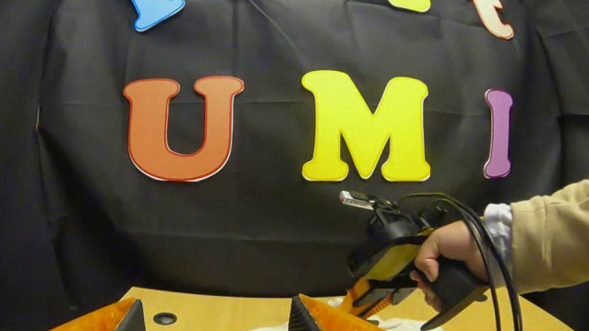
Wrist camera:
1. In this photo, does the surface at (98,159) lie less than 320 millimetres from the point the shot was taken from? Format: JSON
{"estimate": false}
2. distance from camera to the surface at (183,29) in millimetres? A rough figure will do. Format: JSON
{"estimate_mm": 643}
3. Give me the depth of the surface at (243,250). [millimetres] A rough figure will do. Format: JSON
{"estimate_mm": 646}
4. i need the depth for the surface at (200,44)
[millimetres] A rough figure will do. Format: JSON
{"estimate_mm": 649}
